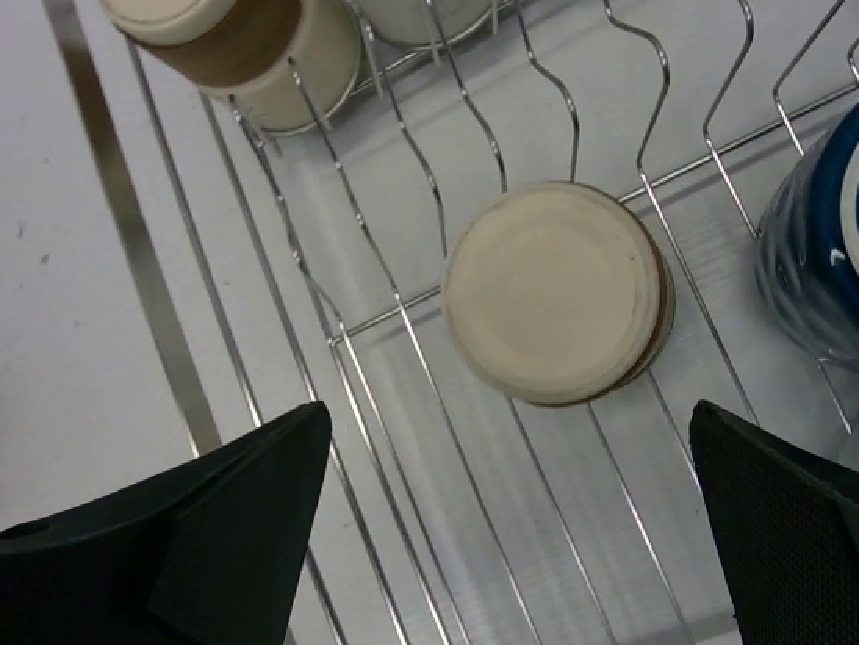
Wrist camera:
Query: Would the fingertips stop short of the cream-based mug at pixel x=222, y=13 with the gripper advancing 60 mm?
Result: Yep
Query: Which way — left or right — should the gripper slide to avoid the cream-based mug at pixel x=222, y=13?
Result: right
